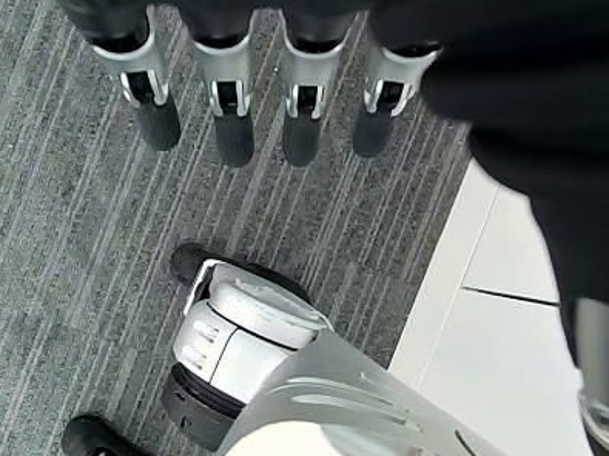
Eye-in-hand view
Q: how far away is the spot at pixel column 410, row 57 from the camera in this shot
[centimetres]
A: 17.1 cm.
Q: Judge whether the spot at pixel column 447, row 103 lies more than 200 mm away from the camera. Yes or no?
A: No.
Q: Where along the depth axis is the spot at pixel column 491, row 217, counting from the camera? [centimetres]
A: 56.5 cm.
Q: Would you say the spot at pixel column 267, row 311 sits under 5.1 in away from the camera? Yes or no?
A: No.
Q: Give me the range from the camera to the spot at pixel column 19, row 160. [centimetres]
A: 57.6 cm.
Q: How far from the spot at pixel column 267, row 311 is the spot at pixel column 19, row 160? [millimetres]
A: 471 mm.
